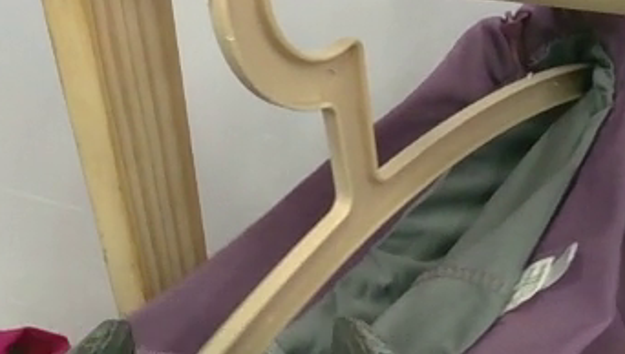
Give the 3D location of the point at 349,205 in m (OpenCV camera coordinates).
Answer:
(0.012, 0.010, 0.260)

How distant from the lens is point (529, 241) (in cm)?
30.5

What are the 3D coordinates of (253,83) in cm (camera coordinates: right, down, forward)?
(-1.7, -2.6, 22.4)

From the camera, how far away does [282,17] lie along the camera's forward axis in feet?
1.575

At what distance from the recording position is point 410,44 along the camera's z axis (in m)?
0.458

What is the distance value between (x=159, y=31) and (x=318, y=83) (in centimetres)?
6.7

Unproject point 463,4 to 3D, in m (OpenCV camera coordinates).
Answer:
(0.078, -0.090, 0.435)

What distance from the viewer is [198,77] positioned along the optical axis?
532 millimetres

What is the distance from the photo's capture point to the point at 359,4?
458 mm

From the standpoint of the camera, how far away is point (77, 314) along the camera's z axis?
2.458 feet

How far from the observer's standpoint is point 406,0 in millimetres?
446

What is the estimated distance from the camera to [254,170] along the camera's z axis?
1.824 feet

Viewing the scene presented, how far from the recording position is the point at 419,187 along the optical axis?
28.2 centimetres
